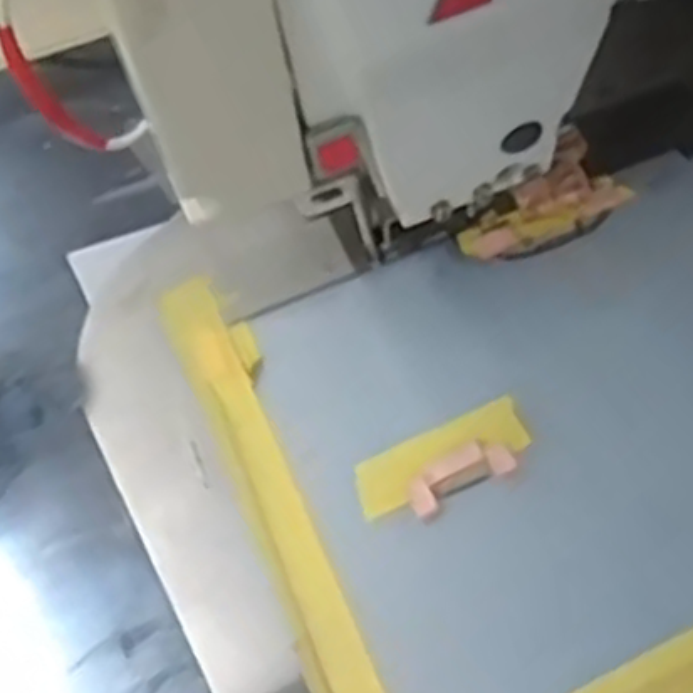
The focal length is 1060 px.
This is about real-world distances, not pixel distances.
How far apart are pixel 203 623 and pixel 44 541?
3.10 inches

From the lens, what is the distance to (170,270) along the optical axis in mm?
493

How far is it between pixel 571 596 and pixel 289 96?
9.05 inches

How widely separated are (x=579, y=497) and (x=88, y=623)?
0.662ft

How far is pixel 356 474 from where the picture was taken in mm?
443

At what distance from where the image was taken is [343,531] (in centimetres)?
43.5

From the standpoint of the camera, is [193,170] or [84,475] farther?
[84,475]

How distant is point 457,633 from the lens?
1.369ft

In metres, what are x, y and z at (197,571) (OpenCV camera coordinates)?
(-0.058, 0.089, 0.438)

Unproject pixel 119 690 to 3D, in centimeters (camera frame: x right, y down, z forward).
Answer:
(-8.4, 12.9, 42.3)

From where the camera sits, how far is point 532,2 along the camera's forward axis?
314mm

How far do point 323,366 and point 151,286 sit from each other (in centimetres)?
8.8

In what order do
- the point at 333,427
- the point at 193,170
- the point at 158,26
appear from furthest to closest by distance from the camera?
1. the point at 333,427
2. the point at 193,170
3. the point at 158,26

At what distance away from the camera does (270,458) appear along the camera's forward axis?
17.83 inches

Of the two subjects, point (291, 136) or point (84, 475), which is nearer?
point (291, 136)

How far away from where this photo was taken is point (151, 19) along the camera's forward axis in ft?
0.914

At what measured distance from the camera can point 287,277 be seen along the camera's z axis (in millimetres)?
489

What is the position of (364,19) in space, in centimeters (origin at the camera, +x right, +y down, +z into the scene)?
(0.5, -9.3, 29.8)

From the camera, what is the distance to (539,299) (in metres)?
0.469

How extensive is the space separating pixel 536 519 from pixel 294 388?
11.8cm

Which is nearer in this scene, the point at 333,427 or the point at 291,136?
the point at 291,136

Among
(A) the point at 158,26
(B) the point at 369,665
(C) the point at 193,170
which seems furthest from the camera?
(B) the point at 369,665

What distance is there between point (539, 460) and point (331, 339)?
10.6 cm
